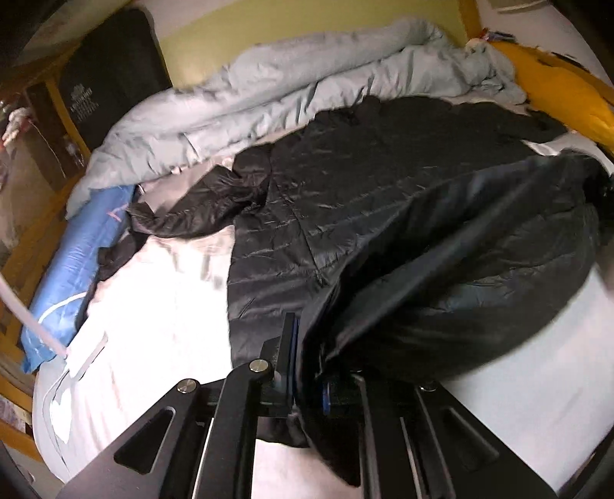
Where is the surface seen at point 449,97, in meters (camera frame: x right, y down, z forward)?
(0.446, -0.503, 0.505)

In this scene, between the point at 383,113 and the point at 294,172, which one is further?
the point at 383,113

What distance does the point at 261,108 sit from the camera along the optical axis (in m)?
0.532

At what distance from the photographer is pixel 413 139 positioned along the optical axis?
34.9 cm

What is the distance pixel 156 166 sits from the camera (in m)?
0.600

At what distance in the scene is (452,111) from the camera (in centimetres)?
38.1

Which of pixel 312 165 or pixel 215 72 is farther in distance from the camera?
pixel 215 72

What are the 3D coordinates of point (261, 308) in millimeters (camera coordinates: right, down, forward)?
(-44, 48, 221)

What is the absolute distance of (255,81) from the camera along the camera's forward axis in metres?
0.498

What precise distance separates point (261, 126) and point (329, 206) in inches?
16.25

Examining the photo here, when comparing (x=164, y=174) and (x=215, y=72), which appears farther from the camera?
(x=164, y=174)

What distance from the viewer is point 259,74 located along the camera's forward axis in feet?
1.629

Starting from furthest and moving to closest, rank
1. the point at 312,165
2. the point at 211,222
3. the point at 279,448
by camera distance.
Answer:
the point at 312,165 > the point at 211,222 > the point at 279,448

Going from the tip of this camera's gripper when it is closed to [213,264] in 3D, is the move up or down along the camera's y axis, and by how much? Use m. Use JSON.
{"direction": "up", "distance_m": 0.028}

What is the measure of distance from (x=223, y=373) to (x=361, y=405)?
6.86 inches

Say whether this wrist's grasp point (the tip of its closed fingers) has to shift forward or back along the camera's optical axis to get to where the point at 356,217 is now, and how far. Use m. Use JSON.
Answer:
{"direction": "forward", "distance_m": 0.129}

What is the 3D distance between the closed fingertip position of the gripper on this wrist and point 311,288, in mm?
94

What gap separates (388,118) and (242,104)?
371 mm

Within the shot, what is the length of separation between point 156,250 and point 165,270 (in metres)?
0.083

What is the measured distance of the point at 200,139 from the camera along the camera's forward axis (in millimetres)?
566

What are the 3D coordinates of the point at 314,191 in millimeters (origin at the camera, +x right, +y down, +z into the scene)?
(11, -97, 329)

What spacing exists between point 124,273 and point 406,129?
24.48 inches

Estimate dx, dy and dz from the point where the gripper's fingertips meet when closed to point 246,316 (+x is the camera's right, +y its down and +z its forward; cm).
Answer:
(-5.7, 2.0, 8.5)

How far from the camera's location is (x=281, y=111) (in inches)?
21.05

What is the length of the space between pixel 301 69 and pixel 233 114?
0.222 m

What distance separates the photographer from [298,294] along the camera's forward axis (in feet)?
0.733

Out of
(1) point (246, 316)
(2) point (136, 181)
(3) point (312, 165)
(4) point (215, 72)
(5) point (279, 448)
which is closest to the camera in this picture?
(5) point (279, 448)
